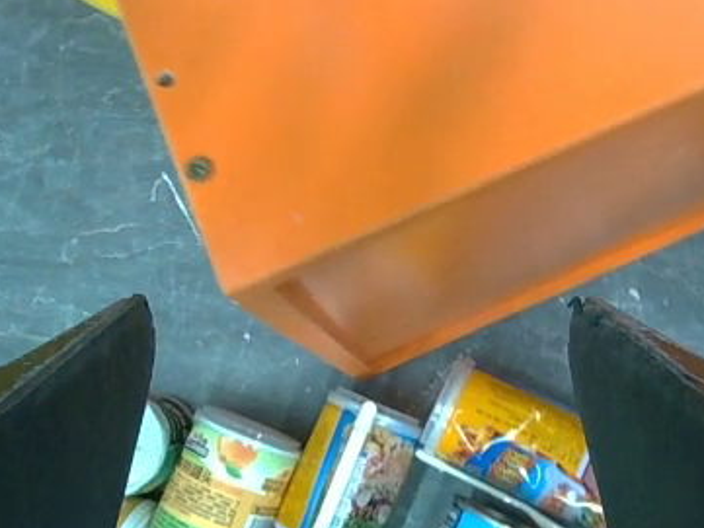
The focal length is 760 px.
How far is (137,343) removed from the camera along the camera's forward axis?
0.467 ft

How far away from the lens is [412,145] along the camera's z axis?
0.212 metres

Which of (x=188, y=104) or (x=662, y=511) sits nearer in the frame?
(x=662, y=511)

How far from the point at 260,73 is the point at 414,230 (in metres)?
0.066

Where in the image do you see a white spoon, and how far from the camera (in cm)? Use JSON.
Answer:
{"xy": [322, 527], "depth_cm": 45.7}

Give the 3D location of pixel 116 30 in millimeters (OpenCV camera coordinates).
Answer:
(-197, -196, 632)

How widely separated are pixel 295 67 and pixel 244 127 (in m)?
0.023

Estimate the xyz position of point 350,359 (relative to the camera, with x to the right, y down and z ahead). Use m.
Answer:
(-0.001, 0.054, 0.439)

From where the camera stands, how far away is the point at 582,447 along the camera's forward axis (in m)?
0.458

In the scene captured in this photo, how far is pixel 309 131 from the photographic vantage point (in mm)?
217

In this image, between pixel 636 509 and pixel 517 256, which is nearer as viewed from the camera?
pixel 636 509

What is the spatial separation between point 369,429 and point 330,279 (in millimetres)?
236

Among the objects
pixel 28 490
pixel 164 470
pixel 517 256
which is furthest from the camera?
pixel 164 470

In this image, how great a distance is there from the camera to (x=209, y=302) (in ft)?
1.873

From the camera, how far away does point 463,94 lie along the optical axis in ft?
0.702

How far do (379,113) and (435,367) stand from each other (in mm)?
348

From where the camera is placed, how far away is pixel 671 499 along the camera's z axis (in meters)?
0.100

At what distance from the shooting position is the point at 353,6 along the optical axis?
0.224 metres
